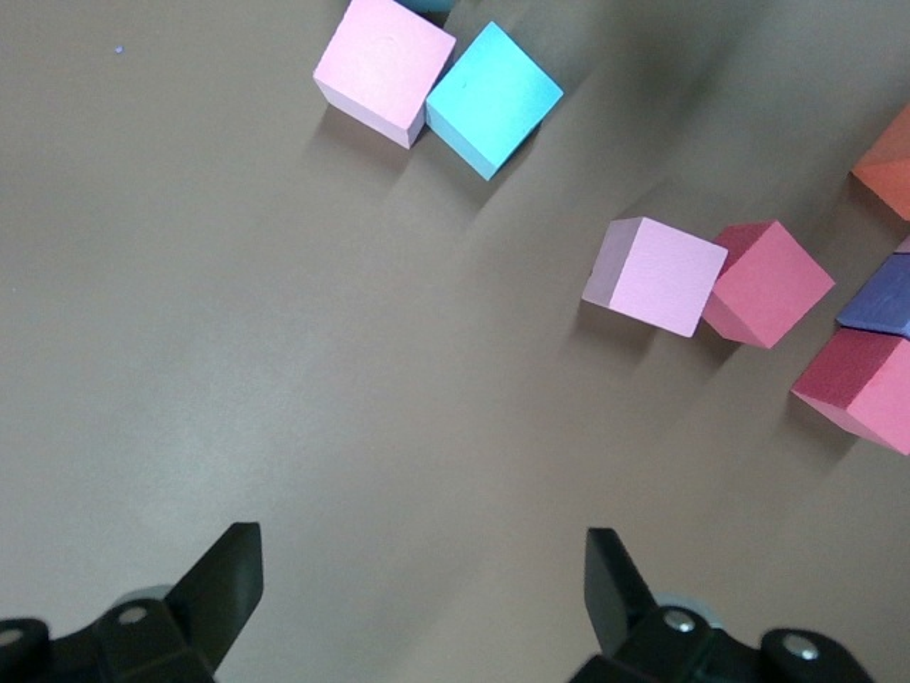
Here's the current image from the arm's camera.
Do I correct left or right to get aligned with the sky blue block at pixel (494,96)? Reply in plain English.
It's right for the sky blue block at pixel (494,96).
Q: lateral offset of the pink block at pixel (384,60) from the end effector's fingertips. Reply in plain English.
0.033 metres left to line up with the pink block at pixel (384,60).
Does the red block at pixel (769,283) appear on the right-hand side relative to the gripper?
Yes
Report the distance the sky blue block at pixel (494,96) lies ahead of the fingertips along the gripper's heading. Reply in plain English.
About 0.178 metres.
How far in front of the end effector tip, along its axis, is the pink block at pixel (384,60)? Reply in plain English.
I'd say 0.174 metres.
